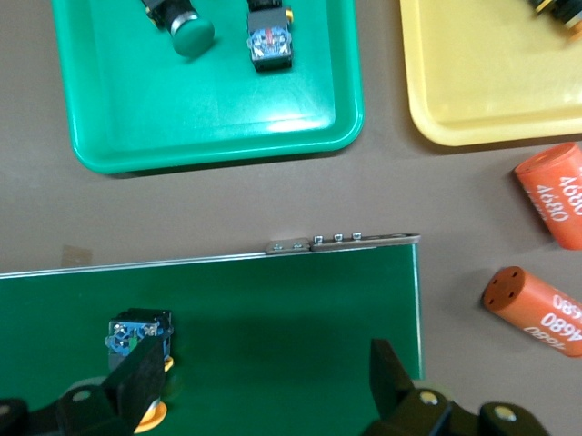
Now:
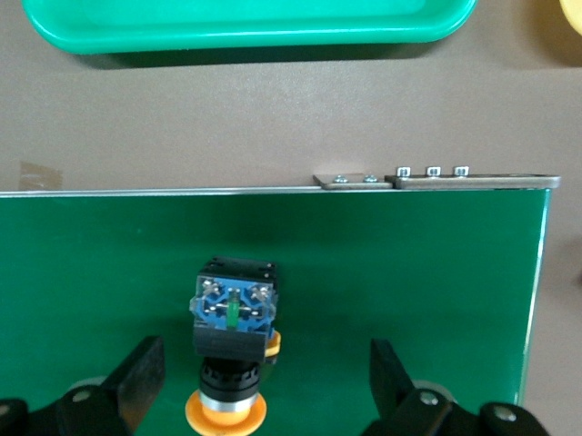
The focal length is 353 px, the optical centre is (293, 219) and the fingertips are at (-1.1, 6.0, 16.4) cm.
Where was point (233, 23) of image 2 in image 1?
[207, 145]
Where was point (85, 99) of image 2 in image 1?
[111, 201]
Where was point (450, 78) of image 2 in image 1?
[359, 168]
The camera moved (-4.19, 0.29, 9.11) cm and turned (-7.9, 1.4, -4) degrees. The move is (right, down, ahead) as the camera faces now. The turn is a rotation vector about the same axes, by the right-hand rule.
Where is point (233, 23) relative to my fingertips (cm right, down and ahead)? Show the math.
In image 1: (207, 145)
Lens distortion: small
With the camera's turn undone = (207, 145) rotated by (7.9, -1.4, 4) degrees = (201, 85)
Parallax in y = 85 − 23 = 62 px
Pixels from centre = 85 − 219 = -134 px
Depth = (focal length × move down − pixels from centre × move ahead) / parallax = (353 × 0.29 − (-134) × 9.11) / 62 = (102.37 − (-1220.74)) / 62 = 1323.11 / 62 = 21.3 cm
Right of the camera ≈ -3.7 cm
Down from the camera ≈ -12.0 cm
From the fingertips = (right, down, depth) − fingertips = (-3.7, -12.0, 21.3) − (-1.1, 6.0, 16.4) = (-2.6, -18.0, 4.9) cm
Is that point where the fingertips would close? no
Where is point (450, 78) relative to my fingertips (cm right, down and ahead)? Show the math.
In image 1: (359, 168)
Lens distortion: small
With the camera's turn undone = (359, 168) rotated by (7.9, -1.4, 4) degrees = (357, 122)
Parallax in x = 357 − 450 = -93 px
Pixels from centre = 357 − 293 = 64 px
Depth = (focal length × move right − pixels from centre × move ahead) / parallax = (353 × (-4.19) − 64 × 9.11) / (-93) = (-1479.07 − 583.04) / (-93) = -2062.11 / (-93) = 22.2 cm
Right of the camera ≈ 10.0 cm
Down from the camera ≈ -9.0 cm
From the fingertips = (right, down, depth) − fingertips = (10.0, -9.0, 22.2) − (-1.1, 6.0, 16.4) = (11.1, -15.0, 5.8) cm
Is that point where the fingertips would close? no
